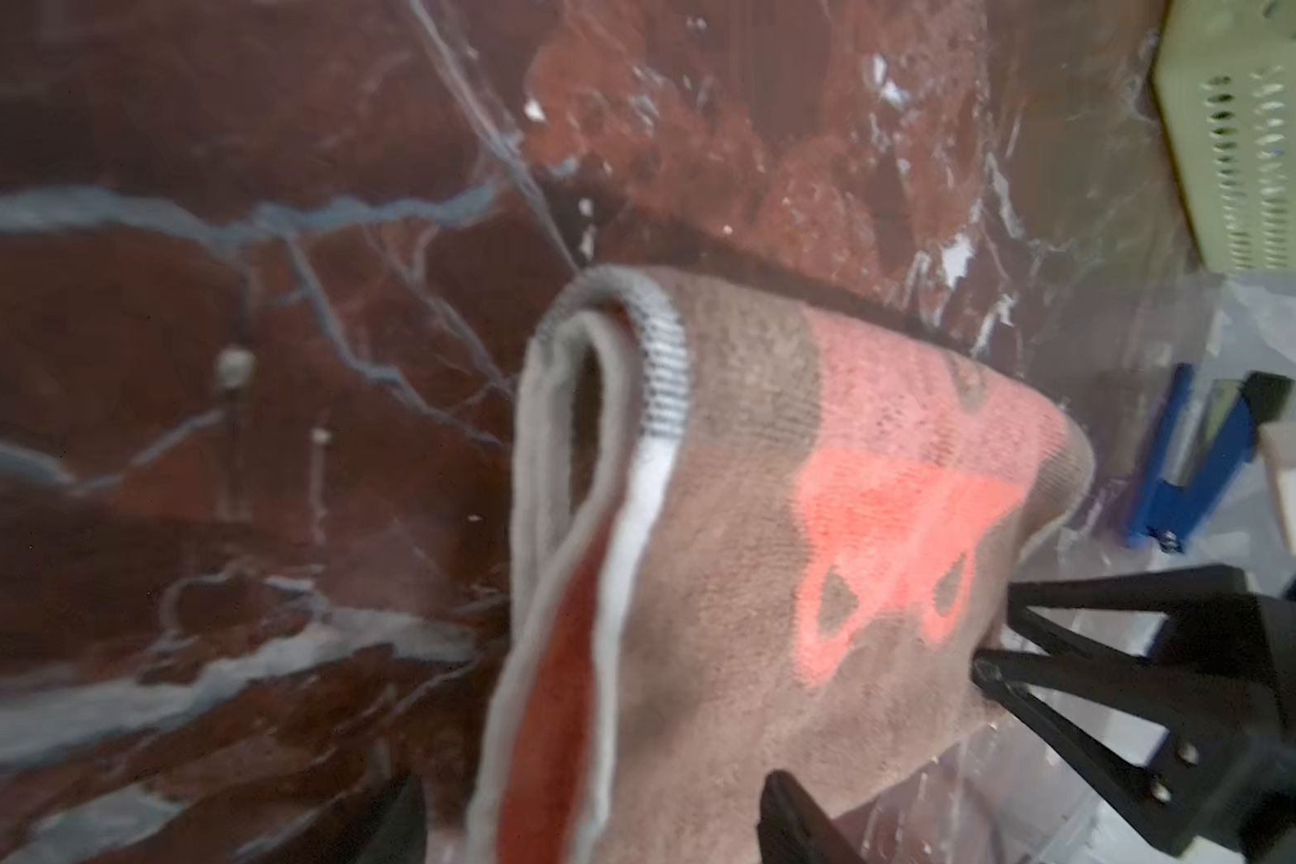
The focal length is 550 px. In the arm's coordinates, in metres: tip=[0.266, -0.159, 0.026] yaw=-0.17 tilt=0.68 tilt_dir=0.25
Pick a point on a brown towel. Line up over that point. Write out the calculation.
Brown towel: pixel (754, 606)
Going straight down, the gripper lands at: (522, 745)
Error right in the image ≈ 0.048 m
Error up in the image ≈ 0.021 m
Image right, in the arm's axes = (cos(yaw), sin(yaw)) = (cos(-0.17), sin(-0.17)) = (0.986, -0.169)
Image up, in the arm's axes = (-sin(yaw), cos(yaw)) = (0.169, 0.986)
Move = error right × image right + error up × image up = 0.048 × (0.986, -0.169) + 0.021 × (0.169, 0.986) = (0.051, 0.013) m
Goal = tip + move = (0.266, -0.159) + (0.051, 0.013) = (0.317, -0.146) m
Length of the move = √(0.051² + 0.013²) = 0.053 m
Lined up already (within 0.02 m)? 0.053 ≥ 0.02, so no
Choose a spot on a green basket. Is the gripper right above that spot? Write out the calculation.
Green basket: pixel (1235, 84)
Going straight down, the gripper lands at: (522, 745)
Error right in the image ≈ 0.367 m
Error up in the image ≈ 0.189 m
Image right, in the arm's axes = (cos(yaw), sin(yaw)) = (cos(-0.17), sin(-0.17)) = (0.986, -0.169)
Image up, in the arm's axes = (-sin(yaw), cos(yaw)) = (0.169, 0.986)
Move = error right × image right + error up × image up = 0.367 × (0.986, -0.169) + 0.189 × (0.169, 0.986) = (0.394, 0.124) m
Goal = tip + move = (0.266, -0.159) + (0.394, 0.124) = (0.660, -0.035) m
Length of the move = √(0.394² + 0.124²) = 0.413 m
Lined up (within 0.02 m)? 0.413 ≥ 0.02, so no
